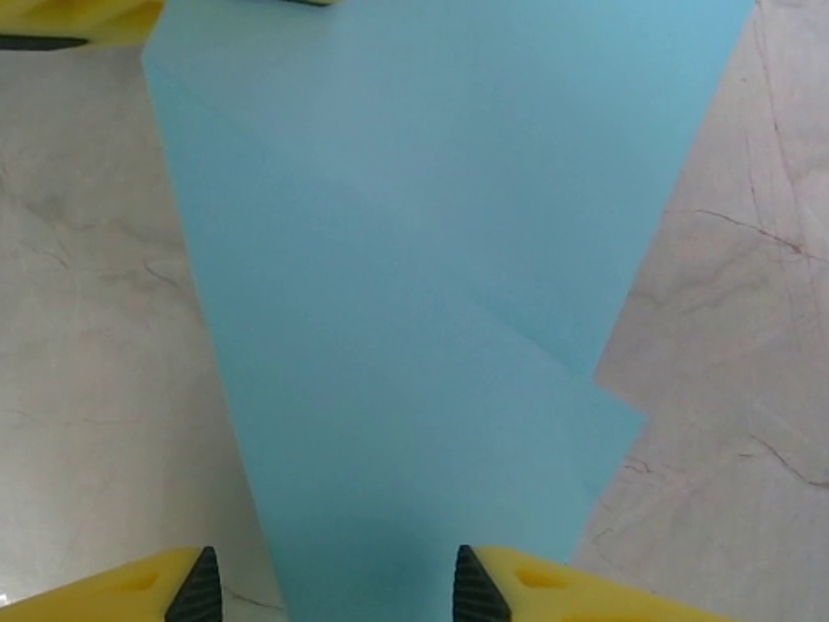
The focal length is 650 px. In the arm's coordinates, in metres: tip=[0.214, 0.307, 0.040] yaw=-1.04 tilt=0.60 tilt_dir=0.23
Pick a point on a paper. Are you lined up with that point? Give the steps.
Paper: pixel (434, 269)
Going straight down, the gripper lands at: (305, 539)
Error right in the picture: about 0.026 m
Error up in the picture: about 0.052 m
Picture right, in the arm's axes = (cos(yaw), sin(yaw)) = (cos(-1.04), sin(-1.04)) = (0.506, -0.862)
Picture up, in the arm's axes = (-sin(yaw), cos(yaw)) = (0.862, 0.506)
Move = error right * picture right + error up * picture up = 0.026 * (0.506, -0.862) + 0.052 * (0.862, 0.506) = (0.058, 0.004) m
Target = tip + move = (0.214, 0.307) + (0.058, 0.004) = (0.272, 0.311) m
Length of the move = sqrt(0.058^2 + 0.004^2) = 0.058 m
Lined up (within 0.02 m)? 0.058 >= 0.02, so no
